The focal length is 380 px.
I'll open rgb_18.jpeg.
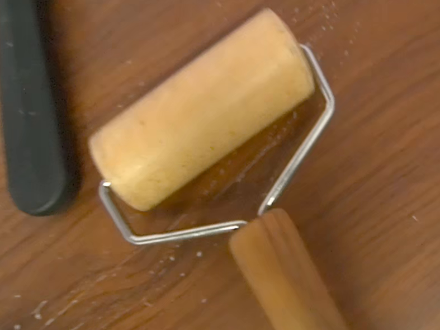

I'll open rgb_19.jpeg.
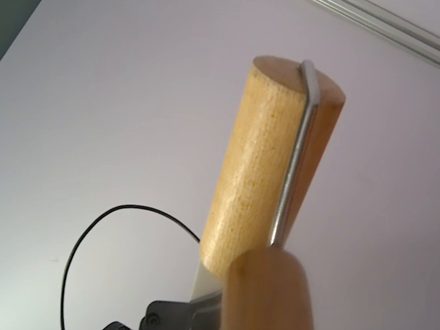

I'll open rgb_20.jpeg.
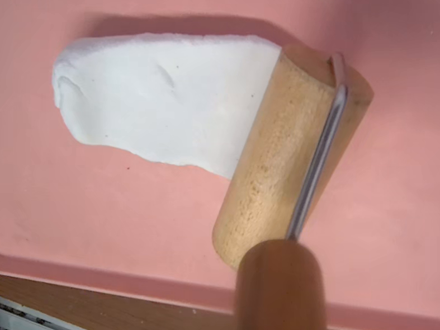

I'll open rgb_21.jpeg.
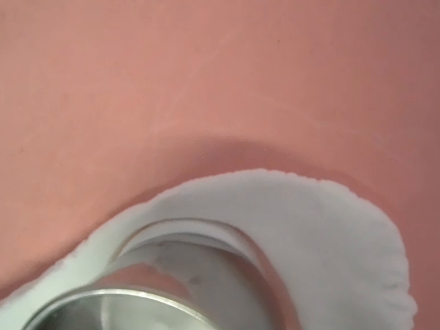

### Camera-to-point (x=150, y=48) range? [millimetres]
119 mm from the camera.

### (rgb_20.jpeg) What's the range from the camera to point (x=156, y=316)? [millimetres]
Close to 284 mm.

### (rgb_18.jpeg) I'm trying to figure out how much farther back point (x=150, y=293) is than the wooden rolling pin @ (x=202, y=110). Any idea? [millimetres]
My estimate is 27 mm.

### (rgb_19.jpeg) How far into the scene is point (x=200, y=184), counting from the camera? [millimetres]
It's about 635 mm away.

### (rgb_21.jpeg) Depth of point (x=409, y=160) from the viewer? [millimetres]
Around 101 mm.

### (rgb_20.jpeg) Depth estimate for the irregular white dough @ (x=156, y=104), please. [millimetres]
Maybe 210 mm.

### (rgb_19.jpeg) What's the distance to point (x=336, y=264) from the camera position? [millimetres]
Roughly 583 mm.

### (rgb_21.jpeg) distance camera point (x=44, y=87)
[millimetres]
Close to 133 mm.

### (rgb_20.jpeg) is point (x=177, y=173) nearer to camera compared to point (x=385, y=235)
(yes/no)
No

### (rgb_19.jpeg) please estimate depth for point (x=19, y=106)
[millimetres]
Point (x=19, y=106) sits about 718 mm away.

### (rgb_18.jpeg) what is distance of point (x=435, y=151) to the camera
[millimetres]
Around 173 mm.

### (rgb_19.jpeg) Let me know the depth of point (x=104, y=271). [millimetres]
That's 624 mm.

